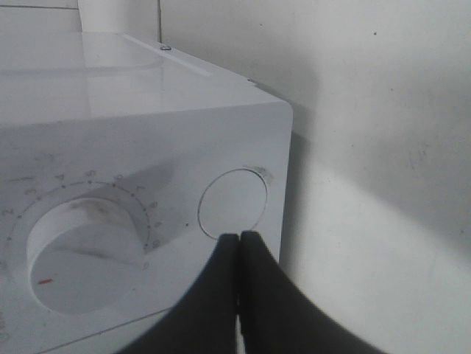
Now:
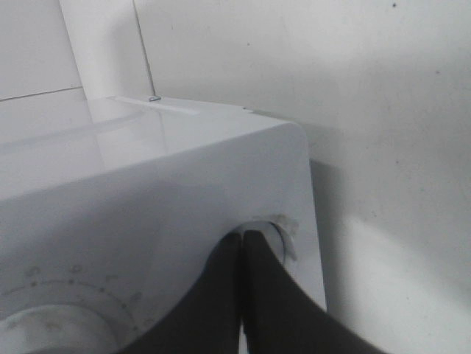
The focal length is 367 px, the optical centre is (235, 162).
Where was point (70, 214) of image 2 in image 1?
[121, 138]
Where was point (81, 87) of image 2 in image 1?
[76, 9]
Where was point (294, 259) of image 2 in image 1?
[266, 202]
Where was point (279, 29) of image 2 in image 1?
[289, 21]
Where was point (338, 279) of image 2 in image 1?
[292, 223]
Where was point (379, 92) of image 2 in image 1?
[352, 93]
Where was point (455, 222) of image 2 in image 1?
[379, 192]
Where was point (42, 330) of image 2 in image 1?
[95, 212]
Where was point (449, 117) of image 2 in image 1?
[391, 122]
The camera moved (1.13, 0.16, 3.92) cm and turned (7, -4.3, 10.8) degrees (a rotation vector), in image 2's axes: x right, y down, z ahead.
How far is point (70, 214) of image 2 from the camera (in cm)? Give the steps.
Same point in image 1: (121, 138)
Lens distortion: small
With the camera's turn undone = (121, 138) rotated by (-7, 4.3, -10.8) degrees = (152, 202)
Parallax in x = 152 − 70 = 82 px
Pixels from centre = 152 − 235 = -83 px
Depth = (focal length × move right − pixels from centre × move ahead) / parallax = (367 × 1.13 − (-83) × 3.92) / 82 = (414.71 − (-325.36)) / 82 = 740.07 / 82 = 9.0 cm
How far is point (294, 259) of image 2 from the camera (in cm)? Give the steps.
Same point in image 1: (266, 202)
Lens distortion: small
With the camera's turn undone = (266, 202) rotated by (-7, 4.3, -10.8) degrees = (306, 239)
Parallax in y = 239 − 259 = -20 px
Pixels from centre = 239 − 162 = 77 px
Depth = (focal length × move down − pixels from centre × move ahead) / parallax = (367 × 0.16 − 77 × 3.92) / (-20) = (58.72 − 301.84) / (-20) = -243.12 / (-20) = 12.2 cm
